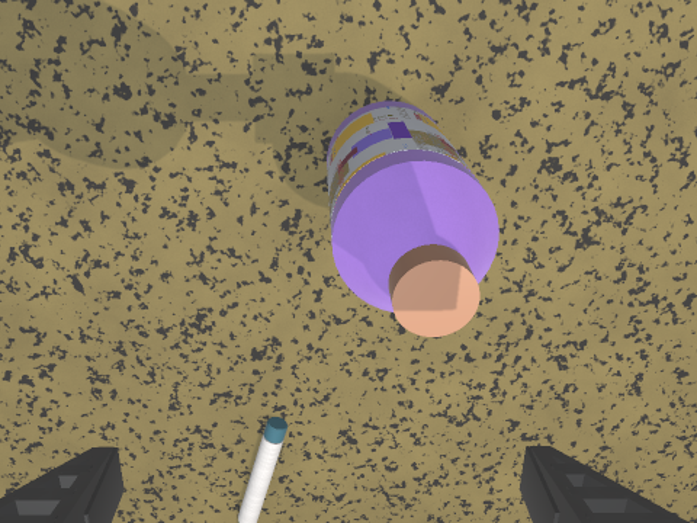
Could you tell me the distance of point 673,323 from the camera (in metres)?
0.420

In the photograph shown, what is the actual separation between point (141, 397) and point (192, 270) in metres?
0.104

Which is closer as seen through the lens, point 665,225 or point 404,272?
point 404,272

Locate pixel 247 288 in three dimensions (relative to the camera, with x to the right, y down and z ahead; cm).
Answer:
(-6.3, 1.7, 39.3)

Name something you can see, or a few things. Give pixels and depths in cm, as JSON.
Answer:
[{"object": "bottle", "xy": [408, 218], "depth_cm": 23.5}, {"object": "marker", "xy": [263, 469], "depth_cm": 43.9}]

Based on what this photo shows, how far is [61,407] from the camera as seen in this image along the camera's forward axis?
0.426 metres

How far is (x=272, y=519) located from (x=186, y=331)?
17.4cm

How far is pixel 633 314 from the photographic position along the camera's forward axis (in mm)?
416

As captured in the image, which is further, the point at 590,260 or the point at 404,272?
the point at 590,260

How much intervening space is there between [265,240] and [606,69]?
211mm

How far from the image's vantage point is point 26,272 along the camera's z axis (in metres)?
0.381

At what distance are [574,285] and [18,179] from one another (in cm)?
33.8

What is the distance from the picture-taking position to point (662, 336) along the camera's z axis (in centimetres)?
42.4

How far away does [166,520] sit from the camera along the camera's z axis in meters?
0.476

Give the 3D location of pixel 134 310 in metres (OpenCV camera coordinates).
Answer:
(-0.135, 0.031, 0.396)

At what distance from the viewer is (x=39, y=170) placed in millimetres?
354

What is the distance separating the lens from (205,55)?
13.09 inches

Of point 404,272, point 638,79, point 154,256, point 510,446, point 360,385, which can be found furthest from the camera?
point 510,446
